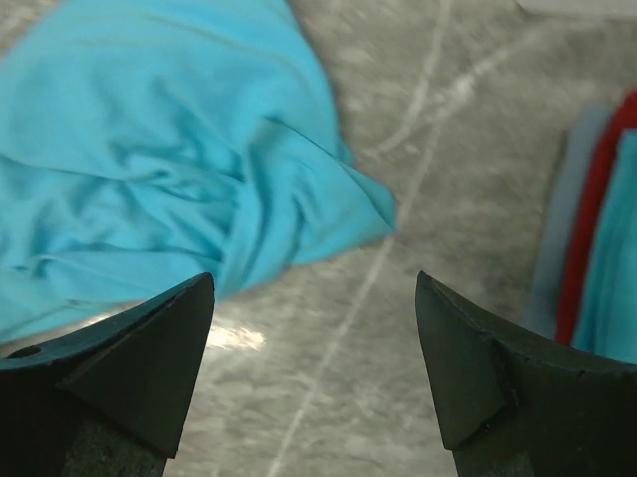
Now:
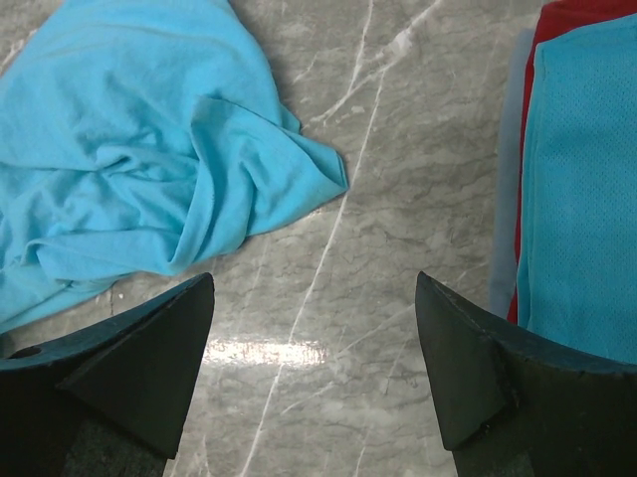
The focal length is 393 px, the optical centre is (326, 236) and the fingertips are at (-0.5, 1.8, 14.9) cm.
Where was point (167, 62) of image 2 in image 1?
[224, 74]
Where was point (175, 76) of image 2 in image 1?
[231, 90]
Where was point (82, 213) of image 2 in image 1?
[103, 226]
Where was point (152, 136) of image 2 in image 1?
[193, 150]
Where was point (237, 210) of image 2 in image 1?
[283, 240]
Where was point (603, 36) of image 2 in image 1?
out of view
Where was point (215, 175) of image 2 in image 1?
[262, 201]
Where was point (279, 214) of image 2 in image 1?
[323, 248]
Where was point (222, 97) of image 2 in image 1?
[279, 120]
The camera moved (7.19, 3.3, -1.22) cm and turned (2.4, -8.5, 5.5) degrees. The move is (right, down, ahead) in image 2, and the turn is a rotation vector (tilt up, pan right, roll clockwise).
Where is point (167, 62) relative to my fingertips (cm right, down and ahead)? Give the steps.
Same point in image 1: (224, 74)
Lens distortion: small
With the camera's turn undone = (224, 74) rotated by (-2.4, 8.5, -5.5) degrees = (272, 105)
Parallax in x = 272 - 167 = 105 px
Pixels from centre = 272 - 326 = -54 px
Depth = (focal length * move right - pixels from centre * move ahead) / parallax = (393 * 7.19 - (-54) * (-1.22)) / 105 = (2825.67 - 65.88) / 105 = 2759.79 / 105 = 26.3 cm
Right of the camera ~ -10.7 cm
Down from the camera ~ -11.8 cm
From the fingertips = (right, down, depth) - fingertips = (-10.7, -11.8, 26.3) - (-0.5, 1.8, 14.9) = (-10.2, -13.6, 11.4) cm
Would closing now pinch that exact spot? no
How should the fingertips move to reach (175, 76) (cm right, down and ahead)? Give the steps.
Same point in image 1: (231, 90)
Lens distortion: small
With the camera's turn undone = (231, 90) rotated by (-2.4, 8.5, -5.5) degrees = (280, 119)
Parallax in x = 280 - 175 = 105 px
Pixels from centre = 280 - 326 = -46 px
Depth = (focal length * move right - pixels from centre * move ahead) / parallax = (393 * 7.19 - (-46) * (-1.22)) / 105 = (2825.67 - 56.12) / 105 = 2769.55 / 105 = 26.4 cm
Right of the camera ~ -10.2 cm
Down from the camera ~ -10.9 cm
From the fingertips = (right, down, depth) - fingertips = (-10.2, -10.9, 26.4) - (-0.5, 1.8, 14.9) = (-9.7, -12.7, 11.5) cm
Would closing now pinch that exact spot? no
